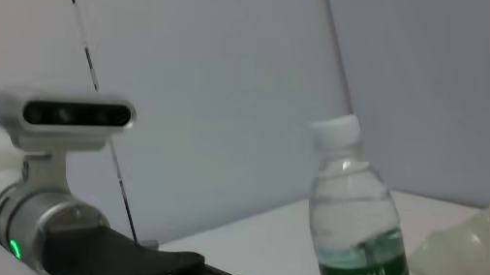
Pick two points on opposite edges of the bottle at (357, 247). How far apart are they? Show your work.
Actual span ≈ 5.7 cm
Edges: (316, 255), (402, 239)
Apparent span = √((402 - 316)² + (255 - 239)²) = 87 px
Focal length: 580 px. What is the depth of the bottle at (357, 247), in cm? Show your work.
Distance from the camera = focal length · actual span / apparent span = 580 · 5.7 / 87 = 38.0 cm
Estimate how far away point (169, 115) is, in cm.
82.9
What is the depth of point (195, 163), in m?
0.845
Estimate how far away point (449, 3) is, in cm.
64.8
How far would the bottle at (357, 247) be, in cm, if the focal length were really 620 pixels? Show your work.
Distance from the camera = focal length · actual span / apparent span = 620 · 5.7 / 87 = 40.6 cm
